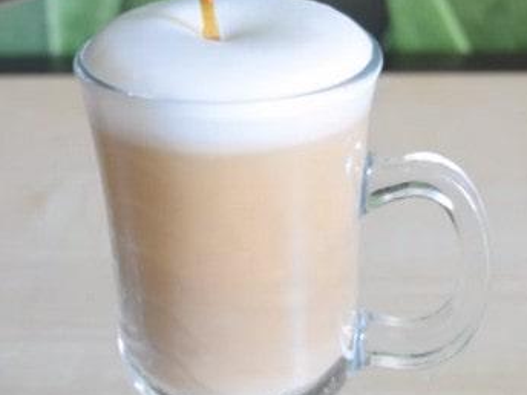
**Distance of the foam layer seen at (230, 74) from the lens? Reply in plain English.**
That's 53.9 centimeters.

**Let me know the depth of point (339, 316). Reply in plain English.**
Estimated at 59.6 centimeters.

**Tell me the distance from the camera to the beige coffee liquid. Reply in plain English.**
56.5 centimeters or so.

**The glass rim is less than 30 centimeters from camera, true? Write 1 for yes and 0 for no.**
0

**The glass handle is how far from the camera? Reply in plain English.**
Roughly 61.7 centimeters from the viewpoint.

